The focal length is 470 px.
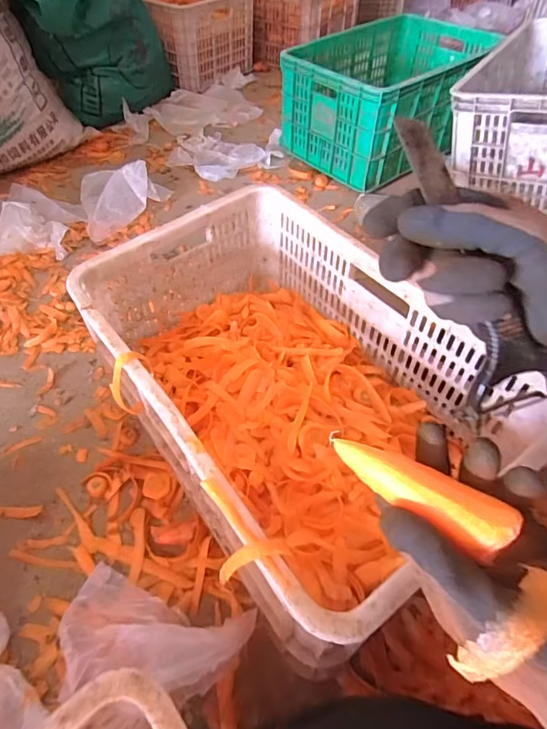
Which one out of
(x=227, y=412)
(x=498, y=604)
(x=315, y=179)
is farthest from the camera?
(x=315, y=179)

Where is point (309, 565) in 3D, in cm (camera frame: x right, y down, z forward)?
(3.3, 19.8, 52.2)

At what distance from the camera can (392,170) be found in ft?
3.78

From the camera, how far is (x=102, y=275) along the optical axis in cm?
63.1

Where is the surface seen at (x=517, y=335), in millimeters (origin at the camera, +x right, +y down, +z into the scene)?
(138, -20, 284)

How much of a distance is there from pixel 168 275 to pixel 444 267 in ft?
1.72

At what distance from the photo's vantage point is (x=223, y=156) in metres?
1.23

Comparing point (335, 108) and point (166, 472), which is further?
point (335, 108)

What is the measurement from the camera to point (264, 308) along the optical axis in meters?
0.76

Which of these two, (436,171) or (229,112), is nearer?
(436,171)

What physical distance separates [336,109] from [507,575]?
3.389 ft

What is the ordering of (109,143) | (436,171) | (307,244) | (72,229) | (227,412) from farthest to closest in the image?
(109,143) > (72,229) > (307,244) > (227,412) > (436,171)

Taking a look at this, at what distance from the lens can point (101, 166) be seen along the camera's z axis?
1.24 meters

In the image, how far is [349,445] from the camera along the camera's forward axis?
0.33 m

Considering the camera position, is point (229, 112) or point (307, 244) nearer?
point (307, 244)

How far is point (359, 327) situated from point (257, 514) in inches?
12.20

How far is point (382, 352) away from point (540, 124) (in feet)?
1.89

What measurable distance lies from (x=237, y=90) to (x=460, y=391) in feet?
4.36

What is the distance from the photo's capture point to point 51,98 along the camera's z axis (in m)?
1.18

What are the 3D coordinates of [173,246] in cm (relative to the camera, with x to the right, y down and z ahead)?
(-15.2, -18.2, 67.7)

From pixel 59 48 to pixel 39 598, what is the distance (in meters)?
1.30

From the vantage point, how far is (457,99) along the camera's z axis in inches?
36.23

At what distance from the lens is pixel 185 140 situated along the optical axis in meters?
1.29
